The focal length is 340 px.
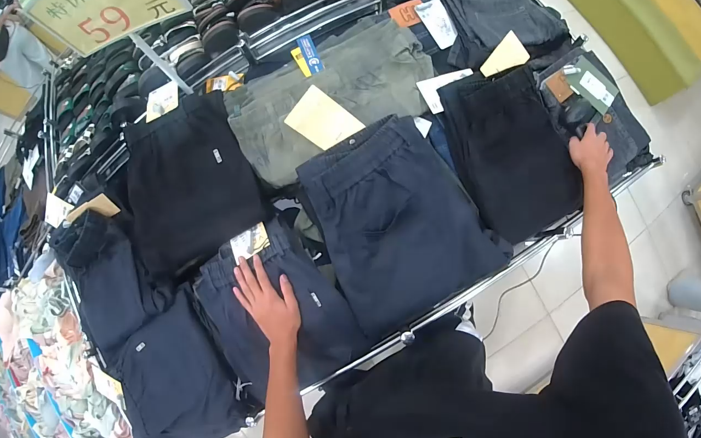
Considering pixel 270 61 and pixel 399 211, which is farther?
pixel 270 61

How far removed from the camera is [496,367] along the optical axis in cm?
132.1

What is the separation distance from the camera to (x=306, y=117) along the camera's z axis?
0.54m

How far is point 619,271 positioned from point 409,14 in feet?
2.24

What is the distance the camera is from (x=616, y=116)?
573 millimetres

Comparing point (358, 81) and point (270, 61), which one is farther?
point (270, 61)

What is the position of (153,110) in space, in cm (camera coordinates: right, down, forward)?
(-42.5, -23.5, 59.8)

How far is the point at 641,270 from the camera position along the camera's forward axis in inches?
48.32

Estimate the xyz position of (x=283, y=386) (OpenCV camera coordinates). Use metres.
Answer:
(-0.115, 0.257, 0.476)

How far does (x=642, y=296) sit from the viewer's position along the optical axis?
122.5 centimetres

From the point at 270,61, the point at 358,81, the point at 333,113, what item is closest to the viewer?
the point at 333,113

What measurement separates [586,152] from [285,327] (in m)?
0.63

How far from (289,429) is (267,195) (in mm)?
480

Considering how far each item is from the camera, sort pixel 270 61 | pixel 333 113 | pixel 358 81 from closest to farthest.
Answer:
pixel 333 113 < pixel 358 81 < pixel 270 61

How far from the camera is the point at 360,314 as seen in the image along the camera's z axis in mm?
595

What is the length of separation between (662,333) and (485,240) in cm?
150.5

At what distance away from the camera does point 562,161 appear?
59.0 cm

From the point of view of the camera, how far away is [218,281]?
23.66 inches

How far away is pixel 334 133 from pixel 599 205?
457 mm

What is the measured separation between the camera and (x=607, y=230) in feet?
1.21

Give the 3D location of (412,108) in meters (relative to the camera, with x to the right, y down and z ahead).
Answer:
(0.117, -0.221, 0.630)

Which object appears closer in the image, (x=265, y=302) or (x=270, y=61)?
(x=265, y=302)

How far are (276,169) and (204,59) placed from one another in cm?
37.0
